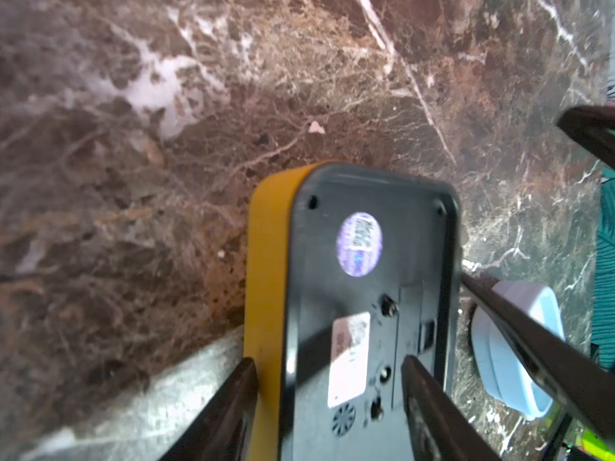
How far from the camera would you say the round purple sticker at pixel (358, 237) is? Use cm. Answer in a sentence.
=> Measured from the camera, the round purple sticker at pixel (358, 237) is 10.0 centimeters away.
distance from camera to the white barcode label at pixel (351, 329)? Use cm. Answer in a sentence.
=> The camera is separated from the white barcode label at pixel (351, 329) by 10.1 centimeters.
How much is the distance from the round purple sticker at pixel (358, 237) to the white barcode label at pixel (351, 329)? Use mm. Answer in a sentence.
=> The Euclidean distance from the round purple sticker at pixel (358, 237) to the white barcode label at pixel (351, 329) measures 34 millimeters.
